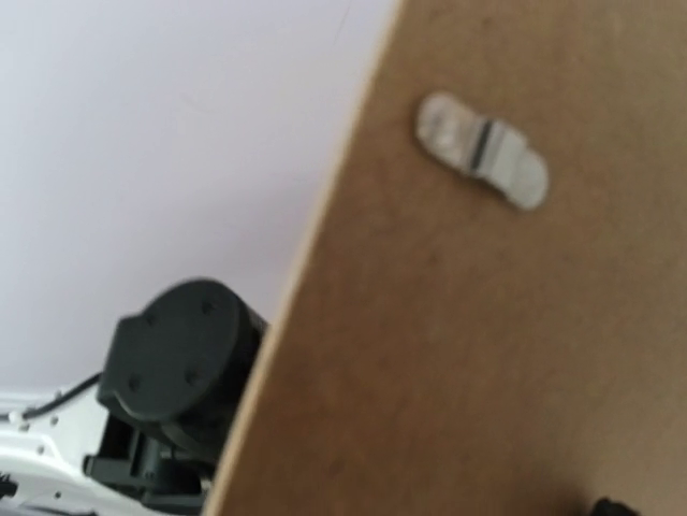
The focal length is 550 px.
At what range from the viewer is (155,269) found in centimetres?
63.3

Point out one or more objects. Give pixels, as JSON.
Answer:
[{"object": "metal hanger clip", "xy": [483, 151]}]

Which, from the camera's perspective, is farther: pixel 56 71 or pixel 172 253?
pixel 172 253

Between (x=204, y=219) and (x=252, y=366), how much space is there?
1.554 ft

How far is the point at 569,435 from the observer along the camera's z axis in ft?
0.431

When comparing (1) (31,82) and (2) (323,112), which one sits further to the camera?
(2) (323,112)

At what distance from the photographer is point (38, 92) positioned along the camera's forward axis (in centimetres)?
53.4

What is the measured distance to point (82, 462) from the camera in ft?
0.854

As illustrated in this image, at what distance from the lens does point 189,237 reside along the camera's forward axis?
0.633m

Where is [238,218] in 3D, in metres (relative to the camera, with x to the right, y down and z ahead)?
(-0.118, -0.047, 0.643)

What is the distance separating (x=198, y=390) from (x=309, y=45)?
51.8 centimetres

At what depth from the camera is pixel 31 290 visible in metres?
0.596

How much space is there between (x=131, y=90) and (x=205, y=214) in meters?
0.163

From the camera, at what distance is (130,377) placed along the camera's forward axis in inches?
7.24

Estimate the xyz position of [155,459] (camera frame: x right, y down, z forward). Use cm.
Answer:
(-8.8, 9.6, 24.7)

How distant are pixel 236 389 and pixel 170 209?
47.9 cm

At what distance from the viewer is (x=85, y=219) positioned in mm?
592

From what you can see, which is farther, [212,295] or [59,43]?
[59,43]
